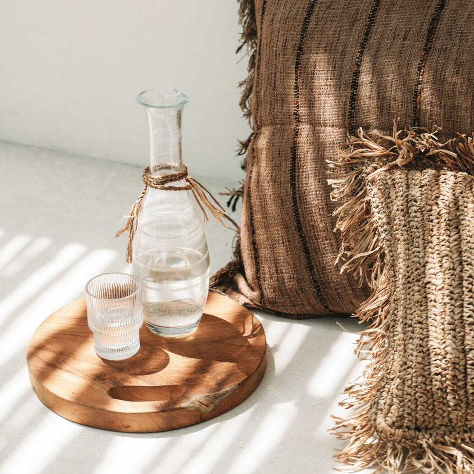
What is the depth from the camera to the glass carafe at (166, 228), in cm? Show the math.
Opposite edges: (149, 89), (180, 336)
Physical span parallel to the image plane ≈ 30.8 cm
Span in pixels = √((180 − 149)² + (336 − 89)²) = 249 px
Focal length ≈ 1300 px
Distance = focal length × physical span ÷ span in pixels = 1300 × 30.8 ÷ 249 = 160.8 cm
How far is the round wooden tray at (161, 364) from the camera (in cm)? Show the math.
Opposite edges: (26, 366), (266, 355)
Physical span parallel to the image plane ≈ 29.2 cm
Span in pixels = √((266 − 26)² + (366 − 355)²) = 240 px
Distance = focal length × physical span ÷ span in pixels = 1300 × 29.2 ÷ 240 = 158.2 cm
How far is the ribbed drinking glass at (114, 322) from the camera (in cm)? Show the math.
Opposite edges: (110, 272), (118, 360)
Physical span parallel to the image plane ≈ 10.8 cm
Span in pixels = √((118 − 110)² + (360 − 272)²) = 88 px
Distance = focal length × physical span ÷ span in pixels = 1300 × 10.8 ÷ 88 = 159.5 cm
